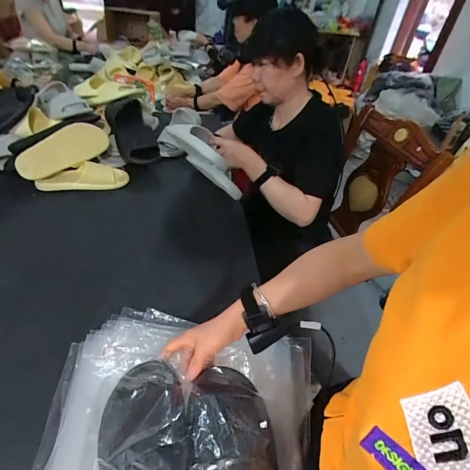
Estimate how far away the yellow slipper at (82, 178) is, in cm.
90.9
